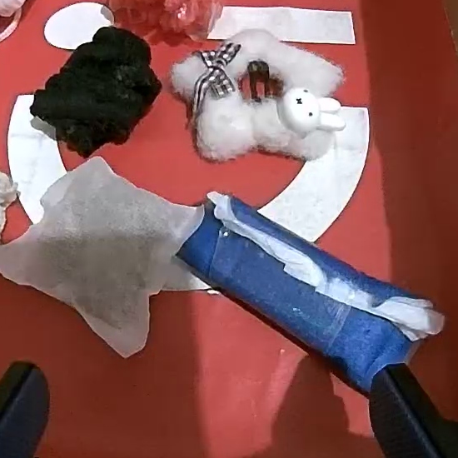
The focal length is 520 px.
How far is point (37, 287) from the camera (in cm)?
15.6
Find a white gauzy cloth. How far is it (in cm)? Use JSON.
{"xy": [106, 240], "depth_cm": 16.0}
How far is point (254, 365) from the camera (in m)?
0.15
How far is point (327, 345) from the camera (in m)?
0.14
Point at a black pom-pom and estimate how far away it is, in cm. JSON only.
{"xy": [106, 86], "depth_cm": 16.4}
